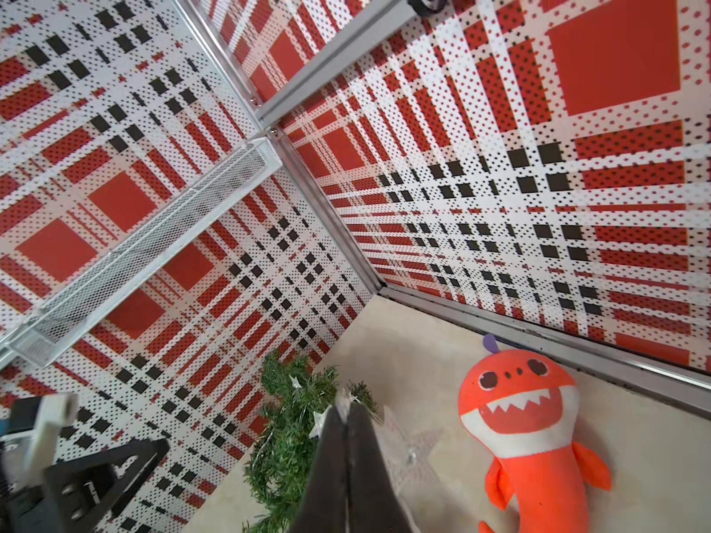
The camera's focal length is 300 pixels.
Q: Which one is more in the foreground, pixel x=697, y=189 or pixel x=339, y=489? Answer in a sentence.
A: Of pixel x=697, y=189 and pixel x=339, y=489, the one in front from the camera's view is pixel x=339, y=489.
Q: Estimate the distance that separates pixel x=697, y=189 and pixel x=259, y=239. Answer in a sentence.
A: As the crow flies, pixel x=697, y=189 to pixel x=259, y=239 is 62 centimetres.
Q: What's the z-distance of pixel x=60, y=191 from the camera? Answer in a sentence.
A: The depth at pixel x=60, y=191 is 45 centimetres.
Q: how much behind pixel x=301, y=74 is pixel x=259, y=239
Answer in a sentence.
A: Subtracting the depth of pixel x=301, y=74 from that of pixel x=259, y=239 gives 24 centimetres.
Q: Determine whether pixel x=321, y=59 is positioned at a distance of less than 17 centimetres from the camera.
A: no
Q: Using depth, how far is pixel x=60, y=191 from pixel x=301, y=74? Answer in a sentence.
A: As the crow flies, pixel x=60, y=191 to pixel x=301, y=74 is 42 centimetres.
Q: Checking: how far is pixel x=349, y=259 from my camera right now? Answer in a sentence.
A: The distance between the lens and pixel x=349, y=259 is 76 centimetres.
